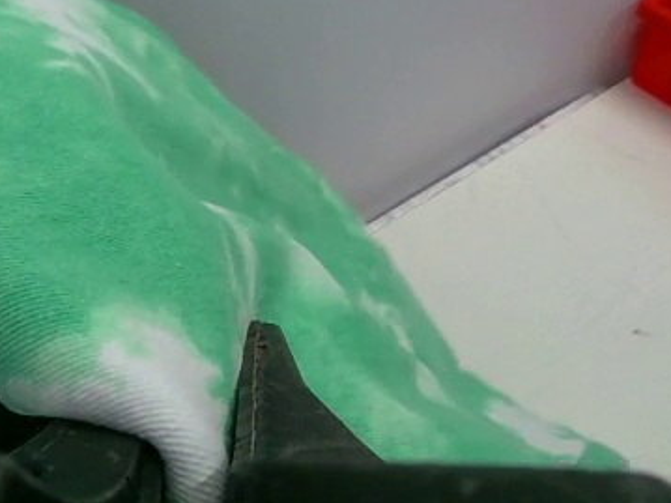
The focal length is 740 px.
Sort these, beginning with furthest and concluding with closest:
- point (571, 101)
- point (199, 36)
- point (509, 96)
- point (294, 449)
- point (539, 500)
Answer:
point (571, 101) → point (509, 96) → point (199, 36) → point (294, 449) → point (539, 500)

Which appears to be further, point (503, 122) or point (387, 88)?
point (503, 122)

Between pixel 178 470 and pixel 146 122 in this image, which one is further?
pixel 146 122

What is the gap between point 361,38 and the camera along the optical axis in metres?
0.41

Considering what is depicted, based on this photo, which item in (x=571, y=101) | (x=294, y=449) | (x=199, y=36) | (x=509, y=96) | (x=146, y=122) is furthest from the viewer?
(x=571, y=101)

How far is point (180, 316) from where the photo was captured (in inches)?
4.24

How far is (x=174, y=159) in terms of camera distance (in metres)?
0.18

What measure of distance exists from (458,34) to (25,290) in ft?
1.39

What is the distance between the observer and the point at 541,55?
0.57 metres

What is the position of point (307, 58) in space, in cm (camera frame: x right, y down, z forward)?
(-1.6, -10.3, 39.4)

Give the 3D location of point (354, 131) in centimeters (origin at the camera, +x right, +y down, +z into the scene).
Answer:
(1.1, -7.5, 46.8)

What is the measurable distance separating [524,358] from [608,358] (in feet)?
0.17

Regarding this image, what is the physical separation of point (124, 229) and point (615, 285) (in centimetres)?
46.6

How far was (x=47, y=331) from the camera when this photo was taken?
0.10 m

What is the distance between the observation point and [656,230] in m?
0.56

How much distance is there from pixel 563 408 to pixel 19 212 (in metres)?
0.41

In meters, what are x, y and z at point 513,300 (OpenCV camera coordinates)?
(0.117, 0.033, 0.507)

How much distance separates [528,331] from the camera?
0.49 metres

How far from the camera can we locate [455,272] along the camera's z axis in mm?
520

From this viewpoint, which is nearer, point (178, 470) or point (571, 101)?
point (178, 470)

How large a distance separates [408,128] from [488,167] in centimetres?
11.1

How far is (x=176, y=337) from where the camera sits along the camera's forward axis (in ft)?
0.34

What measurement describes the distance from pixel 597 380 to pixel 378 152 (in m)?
0.20
